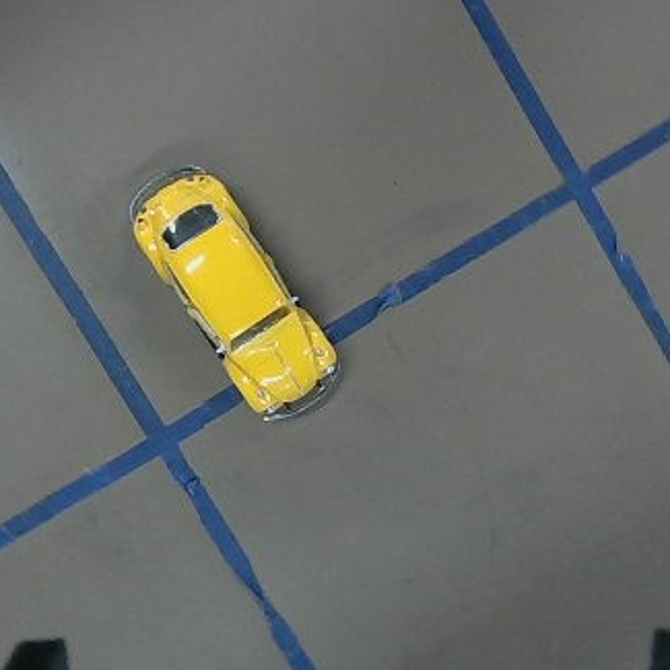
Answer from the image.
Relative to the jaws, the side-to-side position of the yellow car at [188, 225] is 5 cm to the left.
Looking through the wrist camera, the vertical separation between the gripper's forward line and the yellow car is 7 cm up.
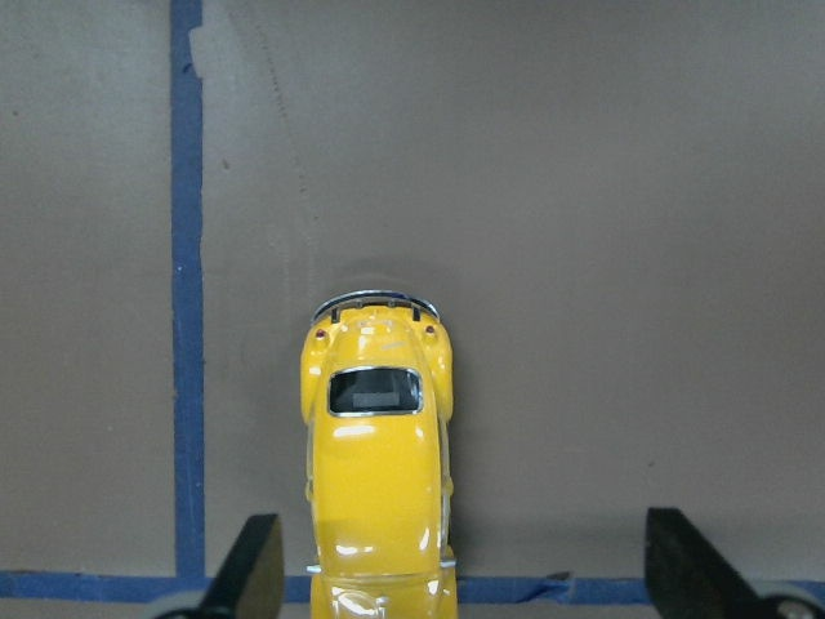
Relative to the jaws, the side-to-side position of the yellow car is 2 cm to the left.
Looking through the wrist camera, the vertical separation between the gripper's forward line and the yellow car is 4 cm up.
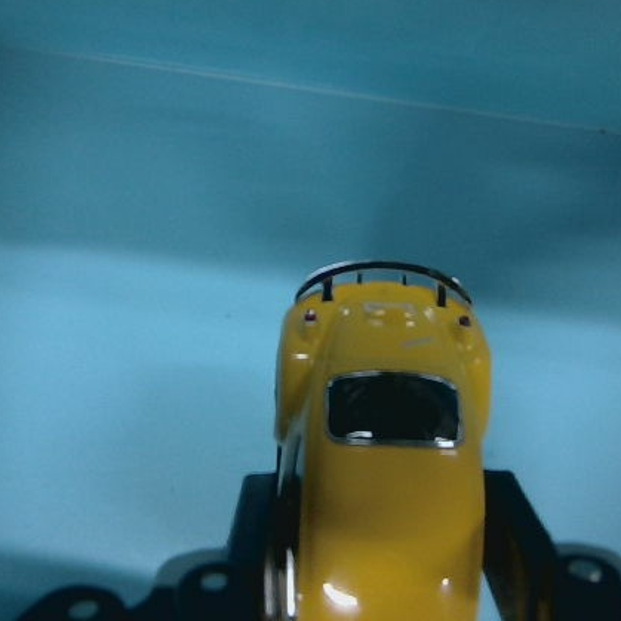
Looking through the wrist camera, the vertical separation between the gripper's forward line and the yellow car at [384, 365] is 4 cm up.
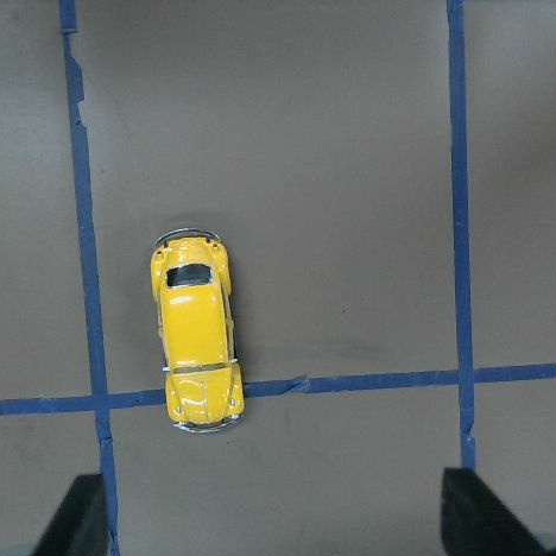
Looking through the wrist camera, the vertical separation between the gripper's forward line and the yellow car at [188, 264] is 6 cm up.
